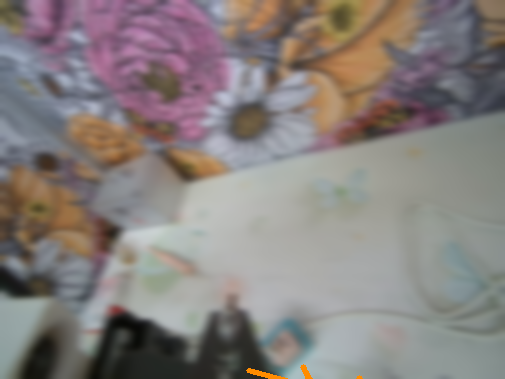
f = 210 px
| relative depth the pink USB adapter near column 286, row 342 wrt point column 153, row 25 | -103 millimeters |
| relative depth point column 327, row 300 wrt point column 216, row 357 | 314 millimeters |
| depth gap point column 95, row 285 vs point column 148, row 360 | 593 millimeters |
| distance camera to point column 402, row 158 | 468 millimeters |
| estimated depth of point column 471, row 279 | 329 millimeters |
